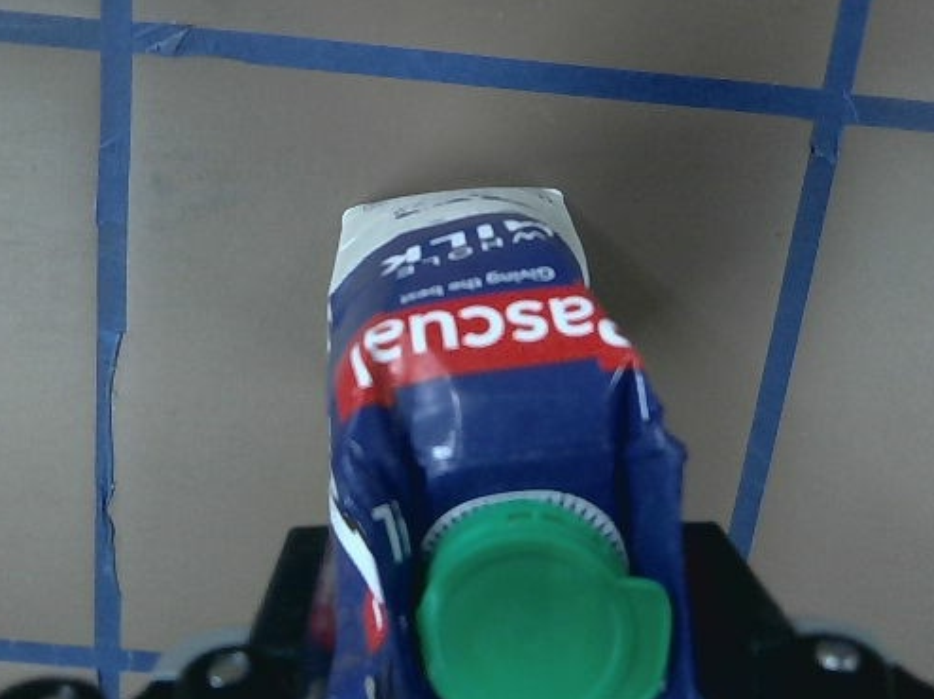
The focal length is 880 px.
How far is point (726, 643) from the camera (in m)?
0.122
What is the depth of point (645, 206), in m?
0.295
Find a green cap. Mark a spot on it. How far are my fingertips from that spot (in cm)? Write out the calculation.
Where the fingertips would meet: pixel (502, 569), depth ≈ 16.0 cm
Green cap: pixel (532, 618), depth ≈ 11.9 cm
Ahead = object depth - fingertip depth = 11.9 - 16.0 = -4.1 cm
Right of the fingertips ≈ 0.1 cm
Down from the fingertips ≈ -0.8 cm
Distance = √(ahead² + right² + down²) = √((-4.1)² + 0.1² + (-0.8)²) = 4.2 cm
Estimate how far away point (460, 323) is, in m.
0.138
